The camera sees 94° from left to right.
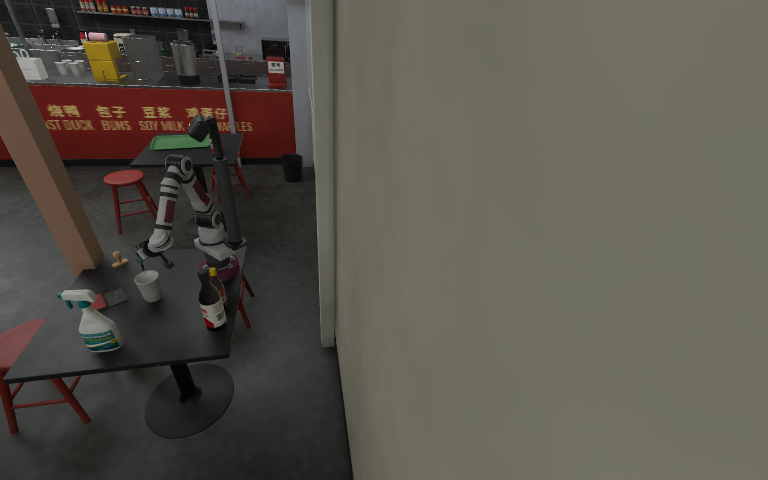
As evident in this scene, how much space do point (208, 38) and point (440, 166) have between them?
6931mm

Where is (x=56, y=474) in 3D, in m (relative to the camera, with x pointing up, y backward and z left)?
(-1.048, -1.611, 1.463)

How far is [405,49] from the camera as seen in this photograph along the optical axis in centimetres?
49.6

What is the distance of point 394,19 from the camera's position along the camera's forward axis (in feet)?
1.78

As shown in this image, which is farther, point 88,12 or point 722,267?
point 88,12

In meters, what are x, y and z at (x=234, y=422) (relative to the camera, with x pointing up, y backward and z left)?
(-0.941, -1.859, 0.771)

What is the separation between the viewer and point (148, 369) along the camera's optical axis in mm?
2072

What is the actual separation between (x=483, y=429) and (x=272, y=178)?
4254mm

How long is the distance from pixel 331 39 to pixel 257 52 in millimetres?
5666

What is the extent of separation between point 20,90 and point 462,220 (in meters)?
1.71

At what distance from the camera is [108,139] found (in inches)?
158.75

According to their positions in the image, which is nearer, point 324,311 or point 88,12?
point 324,311

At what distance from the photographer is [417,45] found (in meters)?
0.45

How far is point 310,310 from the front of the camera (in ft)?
8.36

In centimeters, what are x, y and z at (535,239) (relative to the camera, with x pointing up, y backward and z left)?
(0.0, -23.9, -10.0)

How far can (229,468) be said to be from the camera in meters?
1.68

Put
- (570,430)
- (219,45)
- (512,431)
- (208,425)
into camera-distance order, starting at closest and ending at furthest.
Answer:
1. (570,430)
2. (512,431)
3. (208,425)
4. (219,45)

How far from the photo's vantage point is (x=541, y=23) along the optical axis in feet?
0.73

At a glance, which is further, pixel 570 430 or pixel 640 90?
pixel 570 430

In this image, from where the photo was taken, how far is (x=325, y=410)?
194.9cm

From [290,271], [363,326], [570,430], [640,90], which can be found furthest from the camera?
[290,271]

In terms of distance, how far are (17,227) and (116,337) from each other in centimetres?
286.8

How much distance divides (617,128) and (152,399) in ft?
7.81
